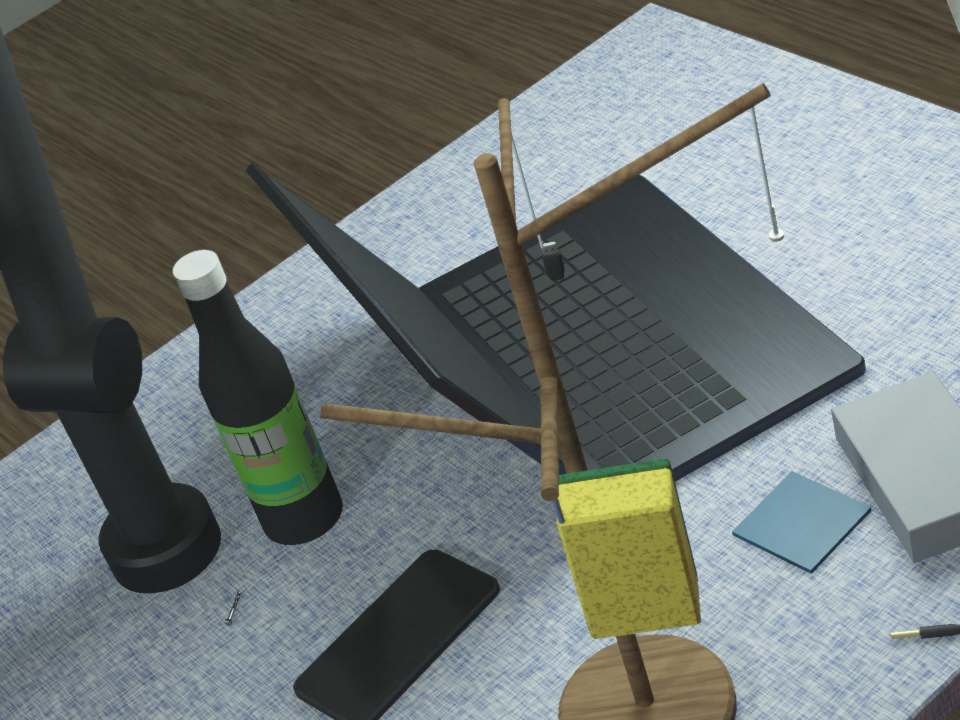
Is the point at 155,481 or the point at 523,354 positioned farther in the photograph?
the point at 523,354

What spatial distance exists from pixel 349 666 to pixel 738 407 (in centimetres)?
32.2

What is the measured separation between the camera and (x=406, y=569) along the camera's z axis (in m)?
1.319

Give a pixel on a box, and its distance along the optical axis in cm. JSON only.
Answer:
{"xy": [908, 460], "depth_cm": 125.1}

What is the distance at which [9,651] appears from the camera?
1365 millimetres

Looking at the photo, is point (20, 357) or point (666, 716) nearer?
point (666, 716)

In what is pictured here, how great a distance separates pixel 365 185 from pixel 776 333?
70.34 inches

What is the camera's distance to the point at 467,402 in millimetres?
1206

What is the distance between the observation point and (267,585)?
4.434 ft

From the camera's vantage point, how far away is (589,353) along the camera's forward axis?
1.433 metres

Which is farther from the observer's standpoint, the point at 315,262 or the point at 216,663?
the point at 315,262

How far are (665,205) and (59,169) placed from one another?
205.1cm

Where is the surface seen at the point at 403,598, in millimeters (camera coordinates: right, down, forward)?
(-51, 158, 1299)

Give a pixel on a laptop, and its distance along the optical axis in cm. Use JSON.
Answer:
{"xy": [617, 329], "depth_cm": 144.5}

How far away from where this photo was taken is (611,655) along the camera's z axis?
1.211 metres

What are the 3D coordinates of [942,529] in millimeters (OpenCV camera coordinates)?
(286, 105, 1213)

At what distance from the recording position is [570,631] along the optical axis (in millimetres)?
1253

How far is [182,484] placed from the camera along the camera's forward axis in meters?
1.400

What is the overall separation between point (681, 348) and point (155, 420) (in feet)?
1.359
